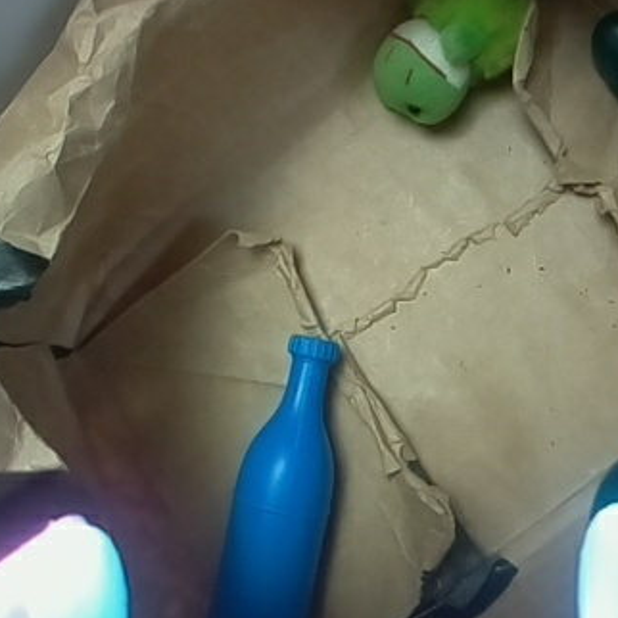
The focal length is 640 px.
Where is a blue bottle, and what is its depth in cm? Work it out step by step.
Pixel: (279, 524)
Endpoints: (232, 503), (330, 522)
Size in the image = √((330 - 232)² + (522 - 503)²) = 100 px
True size ≈ 3.3 cm
Depth = focal length × true size / size in the image = 640 × 3.3 / 100 = 21.1 cm
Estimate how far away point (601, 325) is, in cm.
21.9
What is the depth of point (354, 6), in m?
0.223
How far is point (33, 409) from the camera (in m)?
0.189
